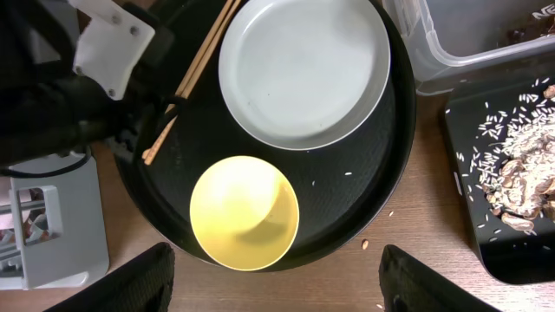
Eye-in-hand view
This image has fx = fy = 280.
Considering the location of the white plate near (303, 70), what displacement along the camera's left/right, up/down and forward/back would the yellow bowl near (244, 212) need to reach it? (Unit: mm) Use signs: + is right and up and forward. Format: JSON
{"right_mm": 67, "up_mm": 163, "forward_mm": -9}

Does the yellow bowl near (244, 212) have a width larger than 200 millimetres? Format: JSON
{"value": false}

